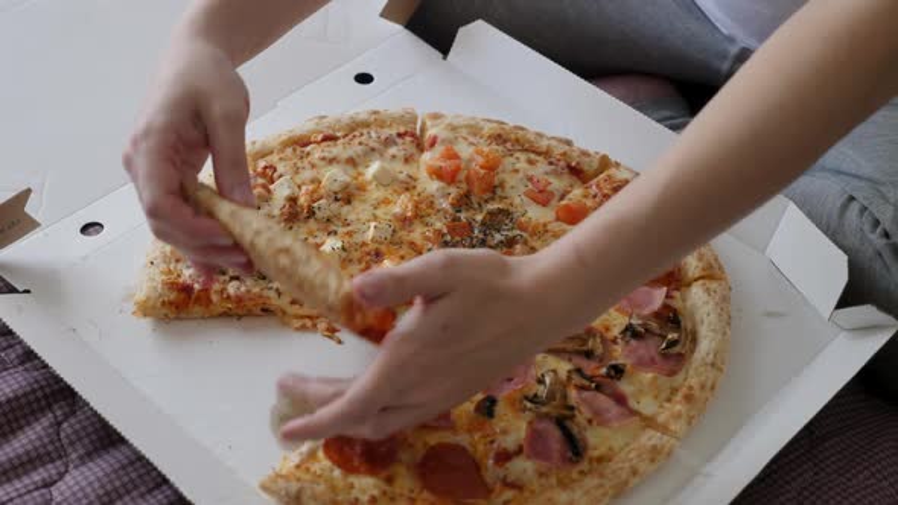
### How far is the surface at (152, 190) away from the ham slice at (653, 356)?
The actual distance between the surface at (152, 190) and the ham slice at (653, 356) is close to 302 mm.

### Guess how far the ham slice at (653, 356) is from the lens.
From the lens, the ham slice at (653, 356) is about 912 mm away.

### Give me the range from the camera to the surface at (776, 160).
The surface at (776, 160) appears at a camera distance of 750 mm.

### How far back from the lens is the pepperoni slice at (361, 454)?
The pepperoni slice at (361, 454) has a depth from the camera of 842 mm.

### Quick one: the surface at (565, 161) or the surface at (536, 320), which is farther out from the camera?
Ranking the surface at (536, 320) and the surface at (565, 161) by depth, the farther comes out as the surface at (565, 161).

